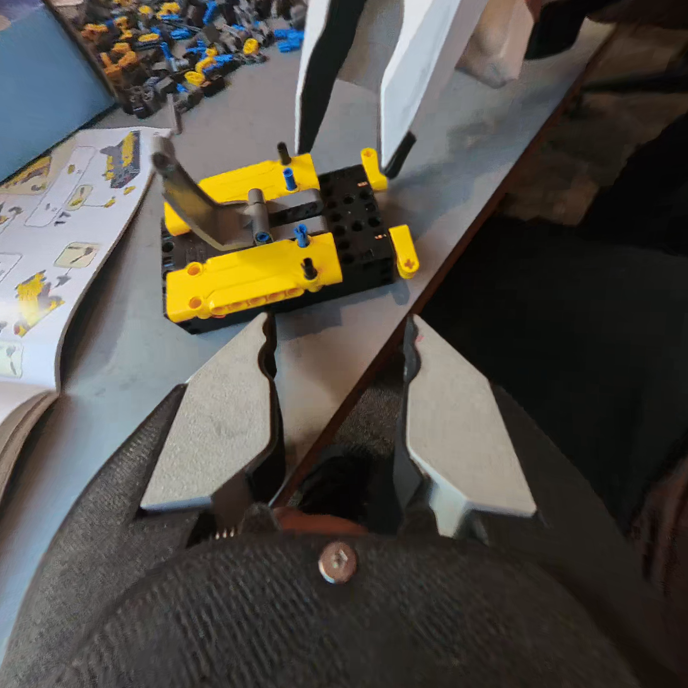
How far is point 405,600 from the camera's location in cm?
4.6

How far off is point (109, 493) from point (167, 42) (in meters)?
0.339

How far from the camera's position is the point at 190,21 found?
248 millimetres

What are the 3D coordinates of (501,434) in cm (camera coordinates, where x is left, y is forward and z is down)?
(-3.8, 7.6, 2.2)

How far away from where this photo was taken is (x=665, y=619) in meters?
0.134

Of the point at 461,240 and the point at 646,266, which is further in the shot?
the point at 646,266

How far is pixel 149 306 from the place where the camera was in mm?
168

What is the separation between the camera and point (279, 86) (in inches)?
8.59

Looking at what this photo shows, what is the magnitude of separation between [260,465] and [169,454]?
0.021m

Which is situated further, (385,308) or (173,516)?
(385,308)

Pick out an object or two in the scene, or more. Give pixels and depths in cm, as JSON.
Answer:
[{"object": "grey table", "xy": [219, 134], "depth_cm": 20.8}, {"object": "small building-brick model", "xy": [276, 234], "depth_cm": 13.6}, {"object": "open instruction booklet", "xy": [50, 234], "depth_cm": 18.5}, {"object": "blue box", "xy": [21, 94], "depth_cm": 19.1}]

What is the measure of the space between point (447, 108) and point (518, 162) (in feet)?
0.187

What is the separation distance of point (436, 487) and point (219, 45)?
0.323 meters

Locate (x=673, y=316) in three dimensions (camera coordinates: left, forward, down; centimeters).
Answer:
(-23.0, 21.9, -1.9)

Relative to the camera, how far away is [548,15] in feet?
0.495

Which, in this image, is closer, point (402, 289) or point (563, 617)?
point (563, 617)

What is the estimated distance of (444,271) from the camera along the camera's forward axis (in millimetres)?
167

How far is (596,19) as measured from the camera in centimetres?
16.5
